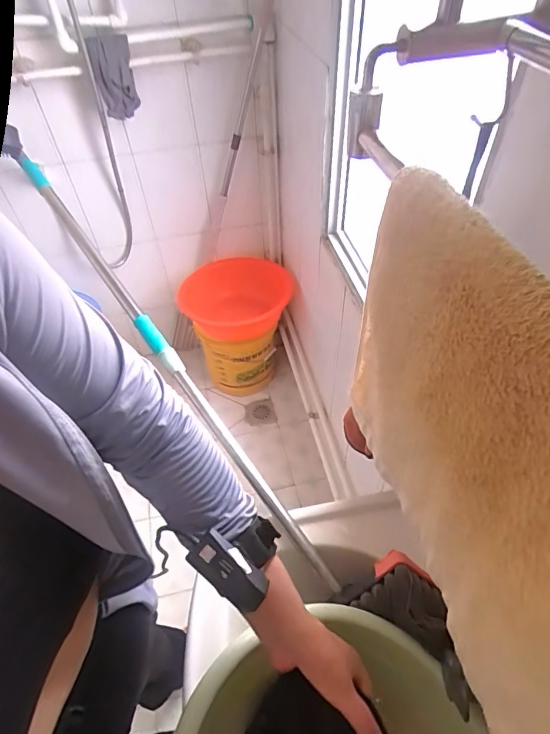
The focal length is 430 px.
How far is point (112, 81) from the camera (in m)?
1.006
